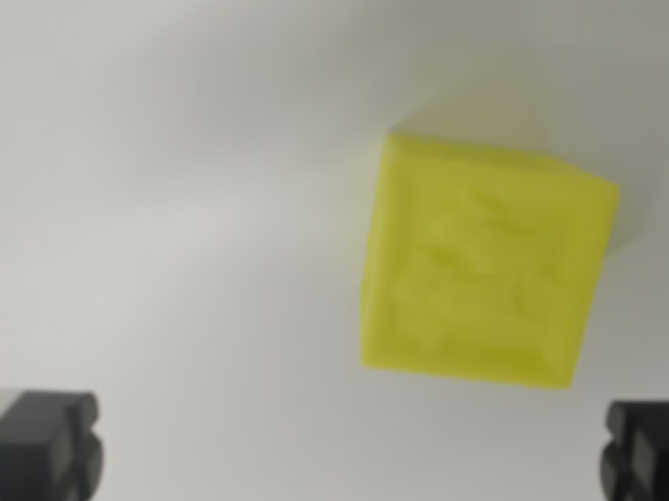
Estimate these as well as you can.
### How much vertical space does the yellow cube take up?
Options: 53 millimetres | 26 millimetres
53 millimetres

